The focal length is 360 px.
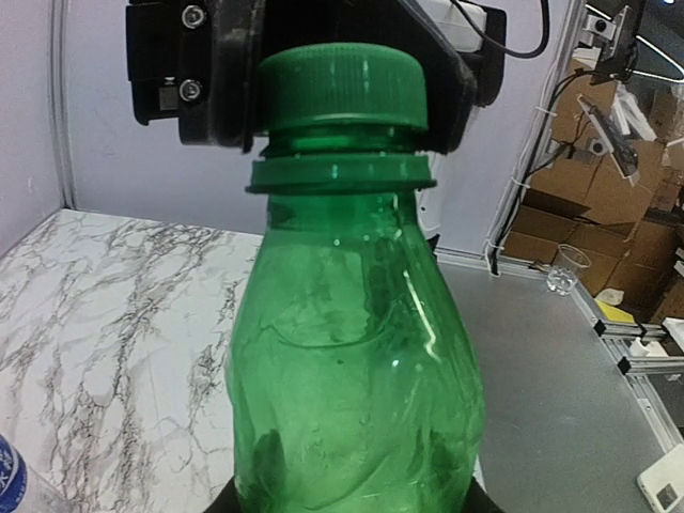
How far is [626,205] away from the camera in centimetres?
189.6

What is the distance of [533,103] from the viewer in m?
0.597

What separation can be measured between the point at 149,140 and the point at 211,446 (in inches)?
24.12

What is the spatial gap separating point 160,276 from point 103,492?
1.177ft

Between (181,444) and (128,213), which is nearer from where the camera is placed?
(181,444)

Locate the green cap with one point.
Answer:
(342, 86)

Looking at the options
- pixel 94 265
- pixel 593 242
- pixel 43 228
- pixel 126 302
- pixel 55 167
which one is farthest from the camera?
pixel 593 242

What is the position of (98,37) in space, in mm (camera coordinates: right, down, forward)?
(-509, -459, 513)

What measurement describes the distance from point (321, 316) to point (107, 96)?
0.813 meters

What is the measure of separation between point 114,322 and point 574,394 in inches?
27.95

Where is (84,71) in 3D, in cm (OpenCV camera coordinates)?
(-55.9, -40.8, 54.8)

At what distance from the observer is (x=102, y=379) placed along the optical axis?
35.6cm

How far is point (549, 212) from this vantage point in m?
1.937

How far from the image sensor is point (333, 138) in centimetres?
5.9

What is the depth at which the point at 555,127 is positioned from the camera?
614 millimetres

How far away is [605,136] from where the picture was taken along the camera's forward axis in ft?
1.663

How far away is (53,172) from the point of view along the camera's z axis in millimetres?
625

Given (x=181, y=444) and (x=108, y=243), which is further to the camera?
(x=108, y=243)
